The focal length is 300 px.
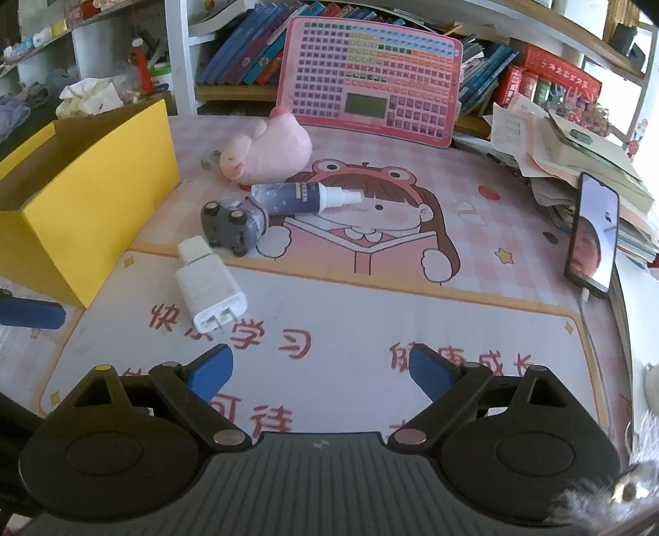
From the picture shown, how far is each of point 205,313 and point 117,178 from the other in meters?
0.171

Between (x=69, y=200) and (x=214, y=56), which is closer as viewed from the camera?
(x=69, y=200)

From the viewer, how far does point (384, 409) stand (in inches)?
7.70

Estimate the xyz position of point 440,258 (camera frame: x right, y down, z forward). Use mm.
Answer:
(125, -16, 297)

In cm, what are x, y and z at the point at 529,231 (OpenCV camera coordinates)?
(28.6, -5.8, 34.4)

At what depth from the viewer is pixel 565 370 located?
0.690 ft

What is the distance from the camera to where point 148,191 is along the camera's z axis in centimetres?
30.5

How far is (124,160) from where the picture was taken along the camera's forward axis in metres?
0.248

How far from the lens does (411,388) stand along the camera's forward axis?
20.6 cm

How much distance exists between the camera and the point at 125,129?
0.773ft

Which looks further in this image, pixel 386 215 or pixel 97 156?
pixel 386 215

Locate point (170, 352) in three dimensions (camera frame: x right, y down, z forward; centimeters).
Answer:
(-11.5, 6.1, 21.4)

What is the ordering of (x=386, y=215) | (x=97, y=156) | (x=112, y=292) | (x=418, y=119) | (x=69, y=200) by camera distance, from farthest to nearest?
(x=418, y=119) → (x=386, y=215) → (x=112, y=292) → (x=97, y=156) → (x=69, y=200)

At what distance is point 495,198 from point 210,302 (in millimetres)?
405

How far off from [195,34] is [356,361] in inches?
25.80

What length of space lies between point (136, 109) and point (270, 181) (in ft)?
0.649

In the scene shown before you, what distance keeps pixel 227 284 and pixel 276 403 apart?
0.312 ft

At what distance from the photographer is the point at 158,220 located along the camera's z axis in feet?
1.033

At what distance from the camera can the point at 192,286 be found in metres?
0.222

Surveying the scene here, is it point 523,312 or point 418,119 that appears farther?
point 418,119

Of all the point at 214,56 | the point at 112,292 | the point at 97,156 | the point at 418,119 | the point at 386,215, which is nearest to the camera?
the point at 97,156

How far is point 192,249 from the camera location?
0.823 feet

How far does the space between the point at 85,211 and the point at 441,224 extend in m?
0.370
